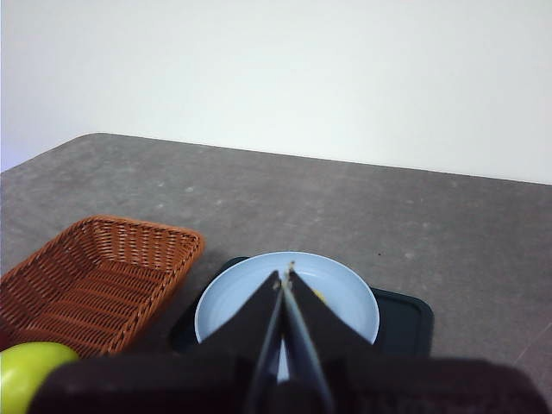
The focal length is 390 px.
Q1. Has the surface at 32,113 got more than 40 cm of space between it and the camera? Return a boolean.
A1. True

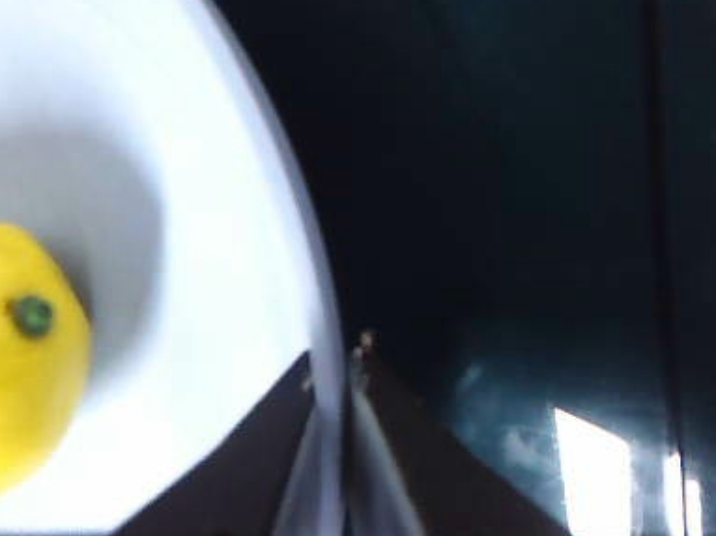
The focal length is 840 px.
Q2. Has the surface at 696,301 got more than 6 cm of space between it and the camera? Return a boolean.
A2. True

